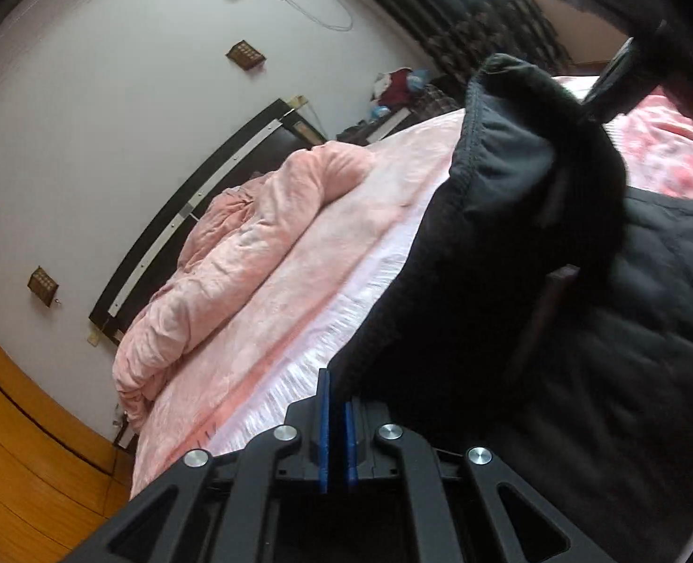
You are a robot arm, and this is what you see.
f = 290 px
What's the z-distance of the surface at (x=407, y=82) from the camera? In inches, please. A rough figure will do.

68 in.

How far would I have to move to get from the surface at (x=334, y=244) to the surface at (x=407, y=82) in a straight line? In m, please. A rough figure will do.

1.81 m.

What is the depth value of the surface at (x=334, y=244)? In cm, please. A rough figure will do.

65 cm.

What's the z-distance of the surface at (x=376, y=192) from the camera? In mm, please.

684 mm.

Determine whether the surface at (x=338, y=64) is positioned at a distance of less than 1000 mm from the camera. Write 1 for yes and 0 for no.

0

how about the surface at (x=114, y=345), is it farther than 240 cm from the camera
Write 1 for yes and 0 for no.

0

